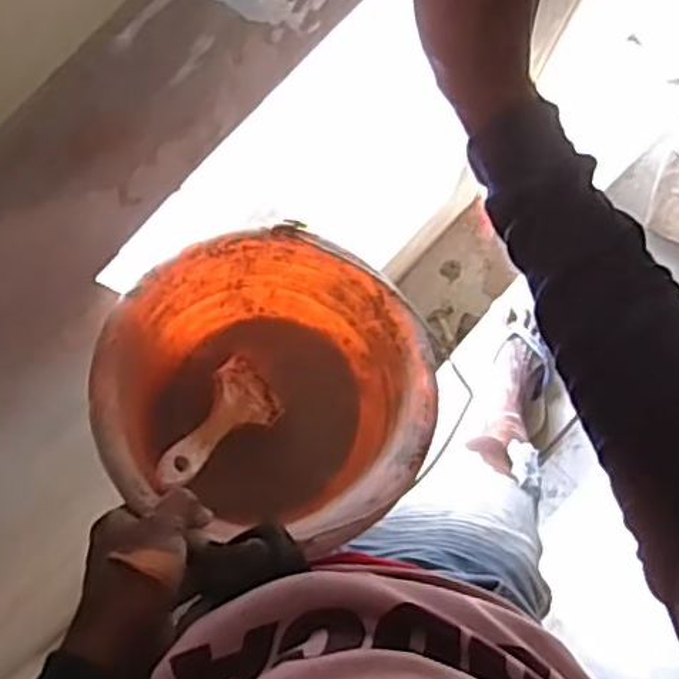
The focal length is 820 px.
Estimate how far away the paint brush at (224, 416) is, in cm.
64.0
